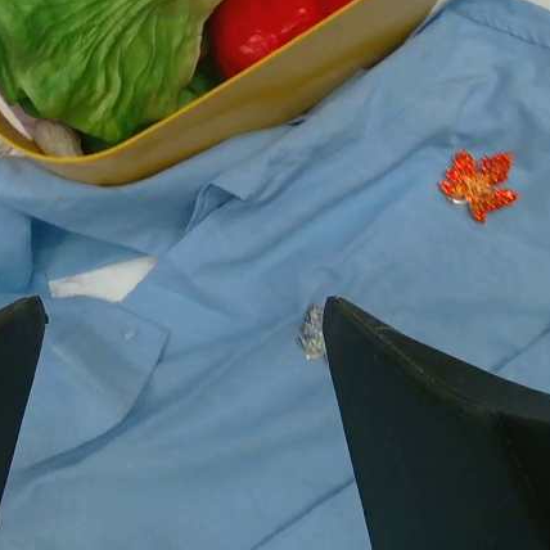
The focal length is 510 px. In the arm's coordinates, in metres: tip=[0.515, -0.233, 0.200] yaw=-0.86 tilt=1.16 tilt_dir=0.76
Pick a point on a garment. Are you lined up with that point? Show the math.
Garment: at (183, 428)
Spot straight below the gripper: (220, 353)
Offset right in the picture ≈ -0.021 m
Offset up in the picture ≈ -0.043 m
Picture right, in the arm's axes = (cos(yaw), sin(yaw)) = (cos(-0.86), sin(-0.86)) = (0.652, -0.758)
Picture up, in the arm's axes = (-sin(yaw), cos(yaw)) = (0.758, 0.652)
Move = offset right × picture right + offset up × picture up = -0.021 × (0.652, -0.758) + (-0.043) × (0.758, 0.652) = (-0.046, -0.012) m
Target = tip + move = (0.515, -0.233) + (-0.046, -0.012) = (0.469, -0.245) m
Distance to move = √((-0.046)² + (-0.012)²) = 0.048 m
Lined up (within 0.02 m)? 0.048 ≥ 0.02, so no
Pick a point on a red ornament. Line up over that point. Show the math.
Red ornament: at (469, 184)
Spot straight below the gripper: (220, 353)
Offset right in the picture ≈ 0.160 m
Offset up in the picture ≈ 0.104 m
Picture right, in the arm's axes = (cos(yaw), sin(yaw)) = (cos(-0.86), sin(-0.86)) = (0.652, -0.758)
Picture up, in the arm's axes = (-sin(yaw), cos(yaw)) = (0.758, 0.652)
Move = offset right × picture right + offset up × picture up = 0.160 × (0.652, -0.758) + 0.104 × (0.758, 0.652) = (0.183, -0.053) m
Target = tip + move = (0.515, -0.233) + (0.183, -0.053) = (0.698, -0.286) m
Distance to move = √(0.183² + (-0.053)²) = 0.191 m
Lined up before the move (within 0.02 m)? 0.191 ≥ 0.02, so no
